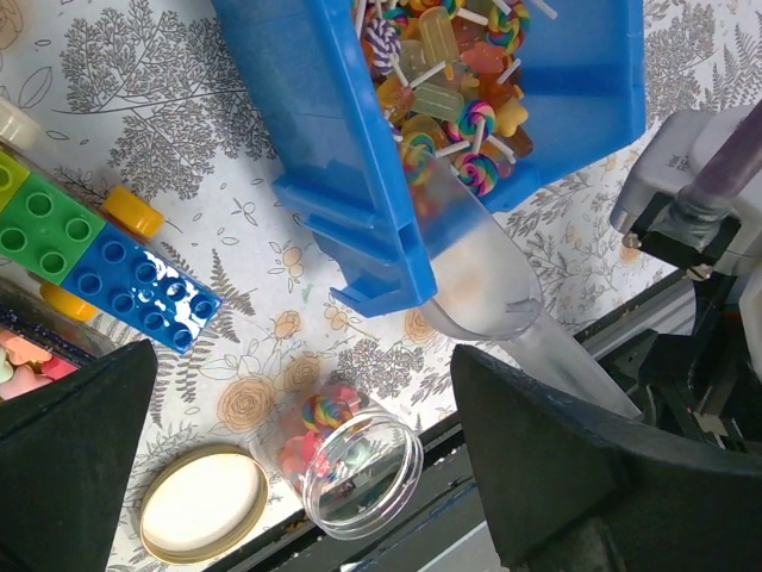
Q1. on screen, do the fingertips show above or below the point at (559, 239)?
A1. below

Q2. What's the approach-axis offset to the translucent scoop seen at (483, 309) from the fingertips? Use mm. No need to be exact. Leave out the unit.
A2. 65

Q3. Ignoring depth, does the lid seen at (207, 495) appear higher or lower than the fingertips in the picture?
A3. lower

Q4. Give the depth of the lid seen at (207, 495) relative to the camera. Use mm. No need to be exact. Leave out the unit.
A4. 332

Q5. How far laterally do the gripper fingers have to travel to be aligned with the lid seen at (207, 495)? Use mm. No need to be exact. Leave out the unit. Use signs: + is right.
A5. -62

